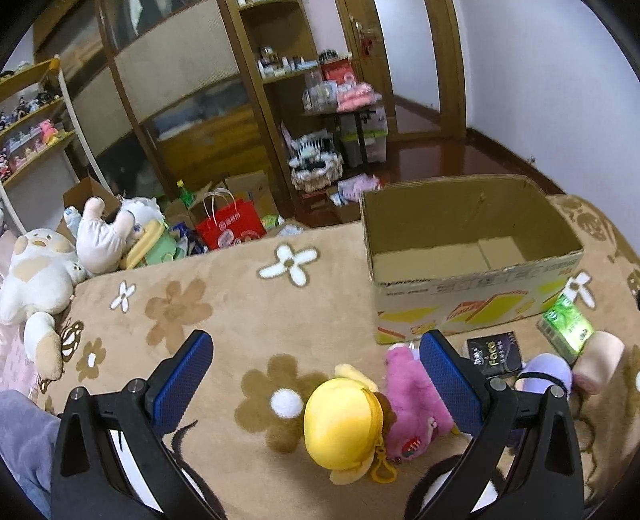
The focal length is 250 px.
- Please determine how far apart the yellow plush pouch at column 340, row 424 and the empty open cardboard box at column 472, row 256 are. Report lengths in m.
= 0.281
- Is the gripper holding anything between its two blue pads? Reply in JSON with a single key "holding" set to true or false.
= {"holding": false}
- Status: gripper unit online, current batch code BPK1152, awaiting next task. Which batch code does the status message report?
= The batch code reported is BPK1152.
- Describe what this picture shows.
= A black gripper with blue pads reaches over a tan flowered blanket holding small plush items, a cardboard box and a few small packages, with shelves and a doorway in the room behind.
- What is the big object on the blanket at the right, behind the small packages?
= An open cardboard box
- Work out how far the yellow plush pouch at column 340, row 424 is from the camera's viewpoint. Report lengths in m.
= 0.168
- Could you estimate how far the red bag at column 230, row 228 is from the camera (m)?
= 0.894
